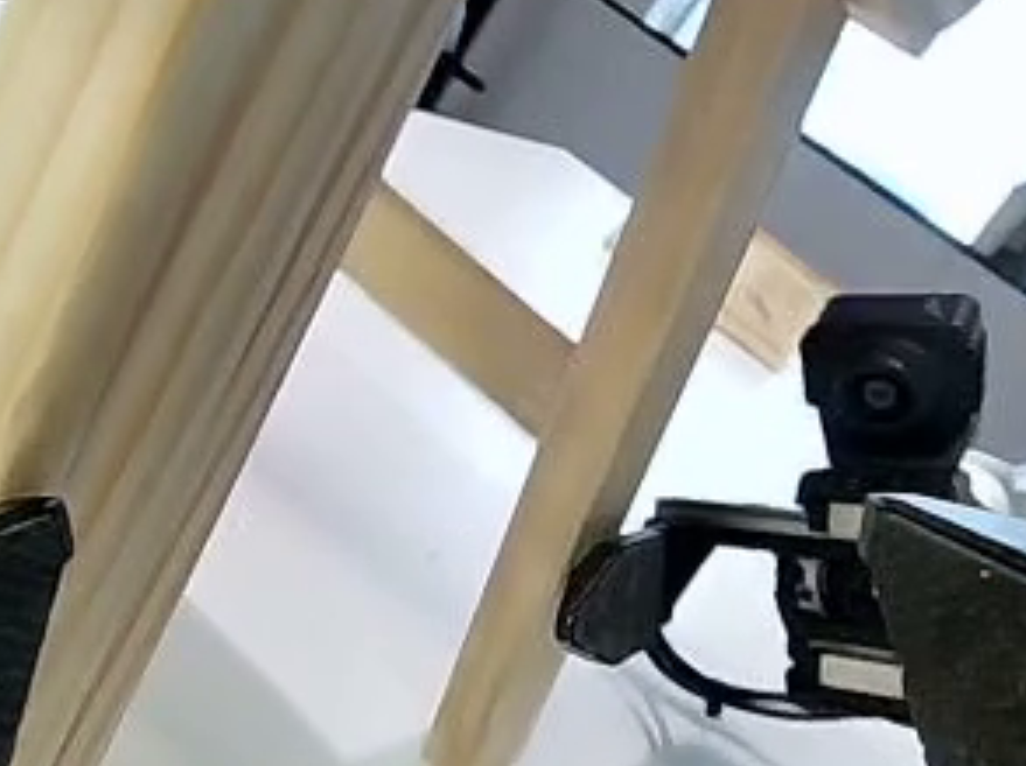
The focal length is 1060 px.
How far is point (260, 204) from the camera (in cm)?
12.7
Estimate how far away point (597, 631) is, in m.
0.300
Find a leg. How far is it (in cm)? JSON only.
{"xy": [775, 19], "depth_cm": 25.0}
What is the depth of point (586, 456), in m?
0.286
